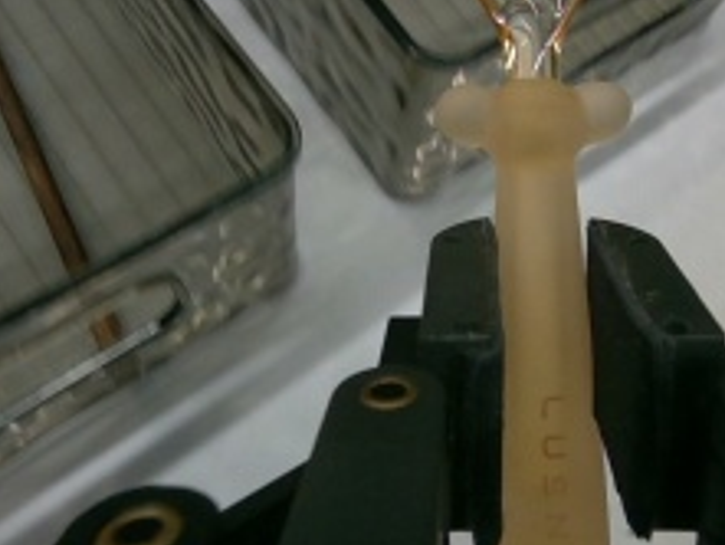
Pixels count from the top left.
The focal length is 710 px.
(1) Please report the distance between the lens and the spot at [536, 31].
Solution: 3.4 in
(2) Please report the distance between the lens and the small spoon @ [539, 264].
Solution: 3.4 in
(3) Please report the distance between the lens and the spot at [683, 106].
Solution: 9.3 in
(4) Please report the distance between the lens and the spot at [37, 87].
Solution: 8.9 in
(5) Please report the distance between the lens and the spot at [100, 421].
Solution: 7.8 in
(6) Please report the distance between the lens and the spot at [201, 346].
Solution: 8.1 in
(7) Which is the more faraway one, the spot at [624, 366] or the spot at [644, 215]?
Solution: The spot at [644, 215]
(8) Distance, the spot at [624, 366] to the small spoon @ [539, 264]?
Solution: 0.7 in
